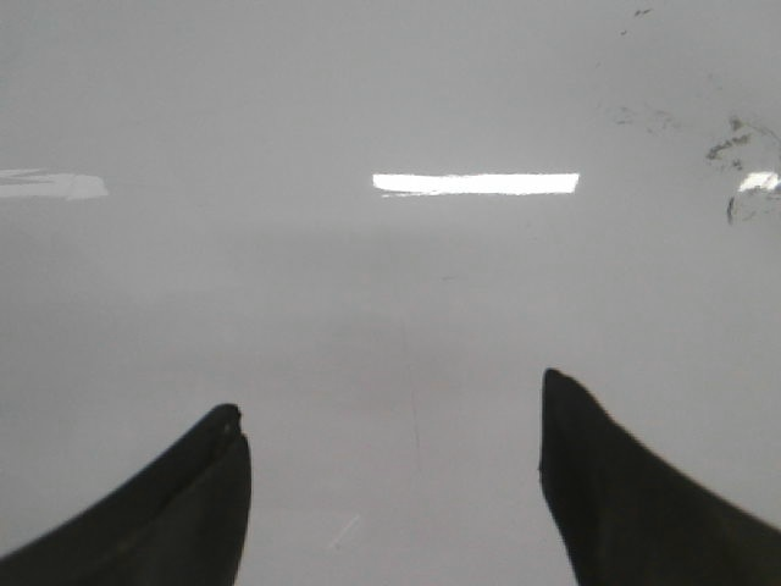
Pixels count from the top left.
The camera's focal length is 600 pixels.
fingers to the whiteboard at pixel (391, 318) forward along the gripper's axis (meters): 0.23
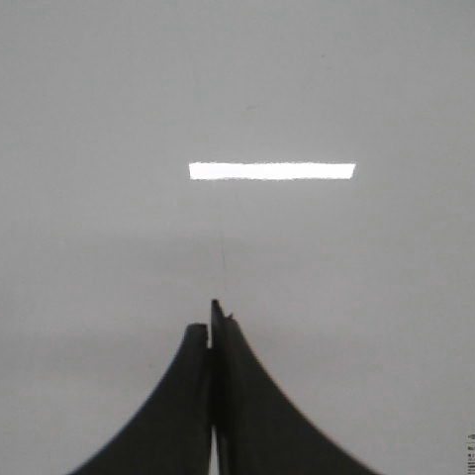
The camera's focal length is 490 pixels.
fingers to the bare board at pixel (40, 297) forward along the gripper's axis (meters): 0.19
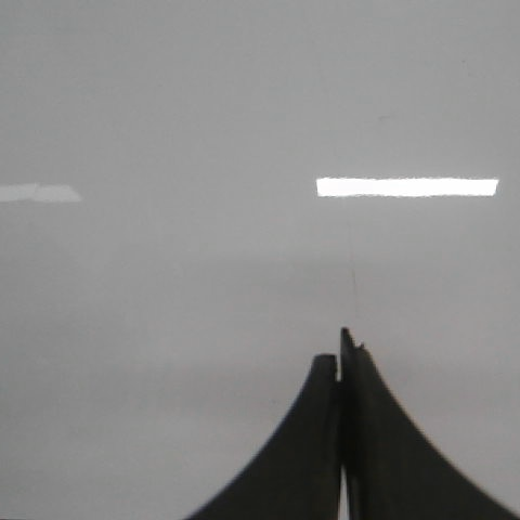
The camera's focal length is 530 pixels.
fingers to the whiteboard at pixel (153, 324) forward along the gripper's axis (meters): 0.19
